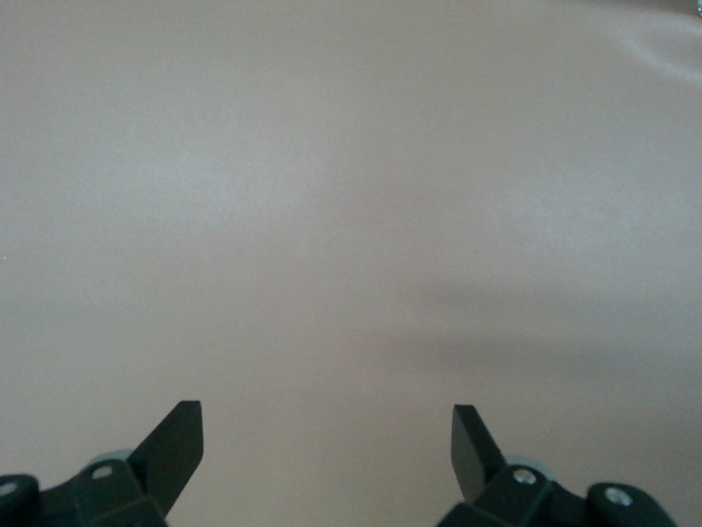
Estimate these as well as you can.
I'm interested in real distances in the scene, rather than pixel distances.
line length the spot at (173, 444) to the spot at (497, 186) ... 56.7 centimetres.
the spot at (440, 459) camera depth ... 62.8 centimetres.
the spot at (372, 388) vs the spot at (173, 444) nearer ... The spot at (173, 444).
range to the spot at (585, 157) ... 59.9 centimetres.
